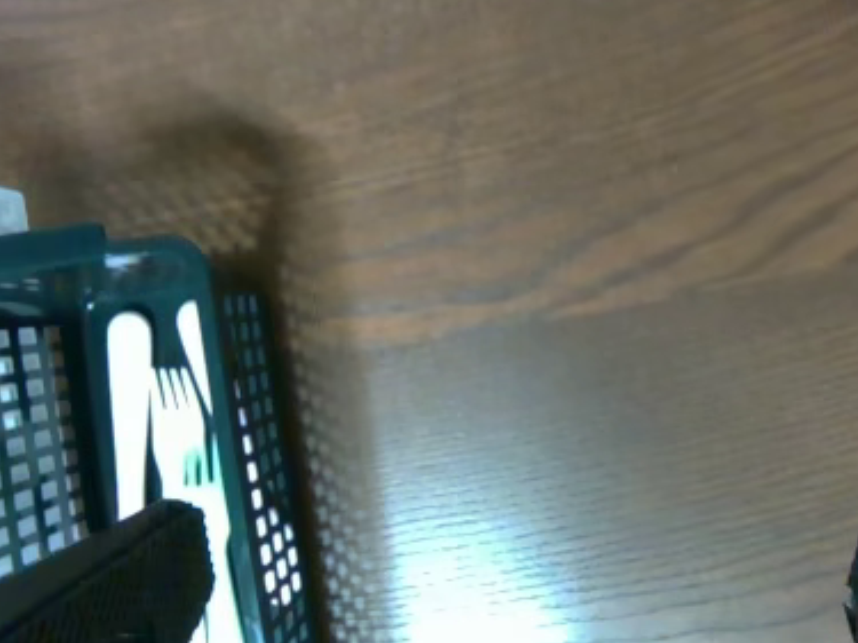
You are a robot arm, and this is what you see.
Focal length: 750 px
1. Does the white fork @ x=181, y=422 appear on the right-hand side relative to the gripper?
No.
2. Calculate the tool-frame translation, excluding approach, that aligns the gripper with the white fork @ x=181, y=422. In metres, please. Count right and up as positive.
(-0.174, -0.142)
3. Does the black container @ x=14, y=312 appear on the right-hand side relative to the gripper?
No.
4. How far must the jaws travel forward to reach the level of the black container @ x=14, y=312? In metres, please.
0.233
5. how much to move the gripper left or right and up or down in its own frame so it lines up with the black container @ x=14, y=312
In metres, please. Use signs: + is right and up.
(-0.237, -0.077)
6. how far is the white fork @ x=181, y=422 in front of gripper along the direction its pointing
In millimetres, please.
240
